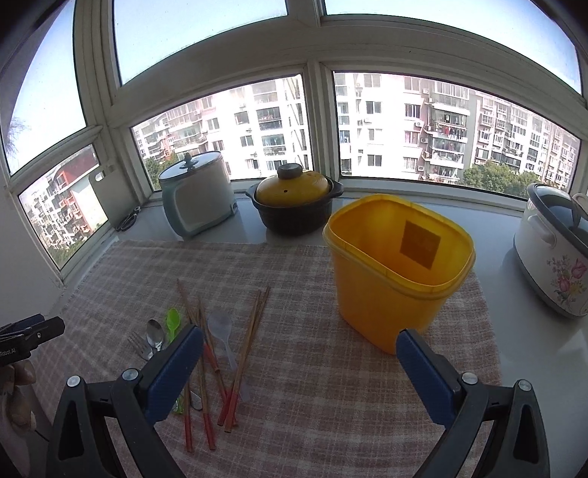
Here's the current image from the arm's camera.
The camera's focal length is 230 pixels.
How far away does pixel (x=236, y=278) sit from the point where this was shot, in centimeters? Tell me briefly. Looking through the camera, pixel (x=236, y=278) is about 38.2 cm away.
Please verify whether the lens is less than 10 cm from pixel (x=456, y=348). no
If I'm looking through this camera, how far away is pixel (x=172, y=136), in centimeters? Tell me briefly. The camera sees pixel (x=172, y=136) at a depth of 62.8 cm.
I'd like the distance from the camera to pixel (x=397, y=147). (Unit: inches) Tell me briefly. From the viewpoint of this photo, pixel (x=397, y=147) is 20.1 in away.
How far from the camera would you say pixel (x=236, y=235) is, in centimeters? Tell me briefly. Seen from the camera, pixel (x=236, y=235) lies at a depth of 48.8 cm.
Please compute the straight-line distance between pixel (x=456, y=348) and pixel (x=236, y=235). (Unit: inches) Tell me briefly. The segment joining pixel (x=456, y=348) and pixel (x=236, y=235) has a length of 17.7 in.
